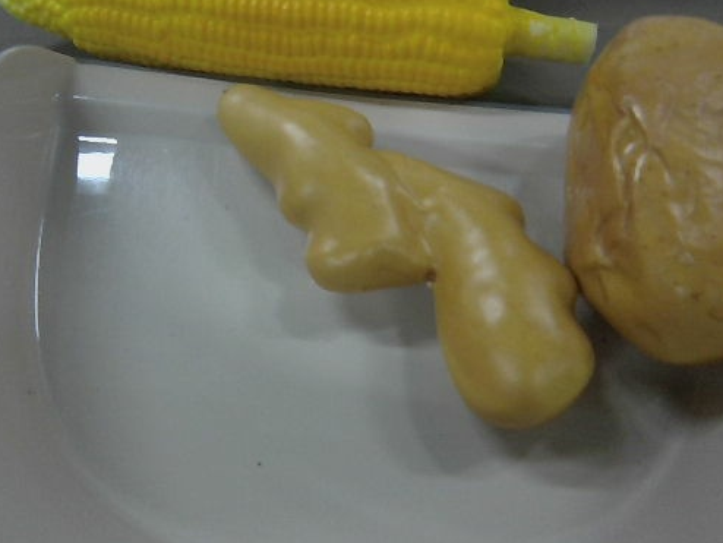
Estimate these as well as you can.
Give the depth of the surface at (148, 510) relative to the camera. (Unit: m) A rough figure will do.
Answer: roughly 0.18 m
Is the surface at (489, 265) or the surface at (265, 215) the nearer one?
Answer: the surface at (489, 265)
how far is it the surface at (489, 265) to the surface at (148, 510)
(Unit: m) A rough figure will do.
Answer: roughly 0.11 m
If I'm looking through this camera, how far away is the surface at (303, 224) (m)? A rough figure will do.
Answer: roughly 0.19 m
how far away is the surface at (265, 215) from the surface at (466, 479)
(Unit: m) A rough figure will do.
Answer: roughly 0.10 m
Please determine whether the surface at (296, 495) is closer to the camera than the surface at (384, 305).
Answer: yes
